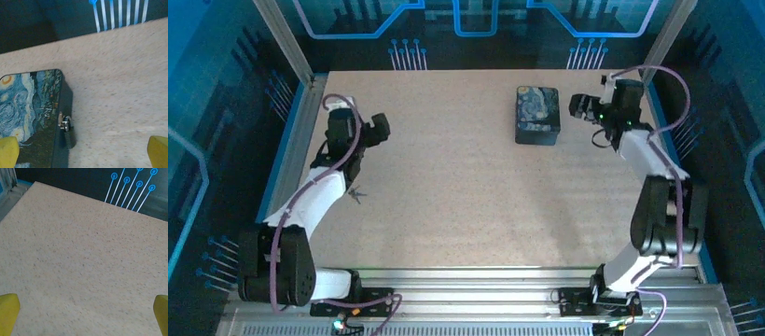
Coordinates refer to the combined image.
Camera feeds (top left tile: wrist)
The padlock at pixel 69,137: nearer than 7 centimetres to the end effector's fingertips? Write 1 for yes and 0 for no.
0
